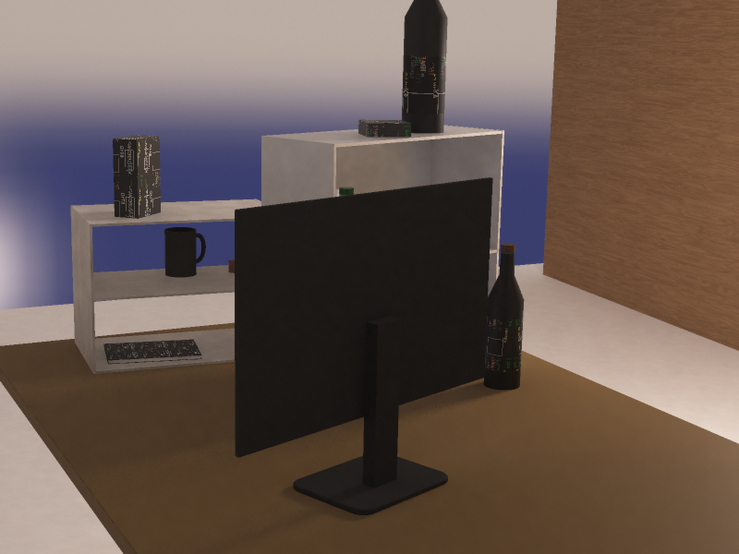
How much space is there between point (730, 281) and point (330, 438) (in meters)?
4.46

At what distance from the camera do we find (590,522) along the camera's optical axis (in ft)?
5.95

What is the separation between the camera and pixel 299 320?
175.6cm

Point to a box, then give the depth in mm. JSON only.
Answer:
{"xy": [137, 175], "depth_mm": 2521}

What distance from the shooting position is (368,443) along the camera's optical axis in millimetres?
1898

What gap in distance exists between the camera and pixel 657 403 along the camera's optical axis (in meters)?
5.24

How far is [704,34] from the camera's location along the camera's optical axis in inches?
246.10

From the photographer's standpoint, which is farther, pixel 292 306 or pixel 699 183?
pixel 699 183

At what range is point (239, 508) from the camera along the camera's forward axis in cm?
183.8

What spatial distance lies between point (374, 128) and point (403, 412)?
1.822 feet

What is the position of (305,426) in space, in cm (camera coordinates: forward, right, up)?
(180.0, -9.7, -22.6)

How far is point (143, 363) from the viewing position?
101.98 inches

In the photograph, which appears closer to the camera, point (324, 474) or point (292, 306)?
point (292, 306)

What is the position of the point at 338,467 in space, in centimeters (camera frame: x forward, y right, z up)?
(198.9, -5.2, -31.9)

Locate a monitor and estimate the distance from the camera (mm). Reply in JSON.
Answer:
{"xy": [358, 325], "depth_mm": 1855}

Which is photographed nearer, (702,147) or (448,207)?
(448,207)

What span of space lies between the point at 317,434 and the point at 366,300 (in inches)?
16.41

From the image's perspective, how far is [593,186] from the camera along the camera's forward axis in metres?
7.32

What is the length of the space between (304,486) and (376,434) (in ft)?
0.47
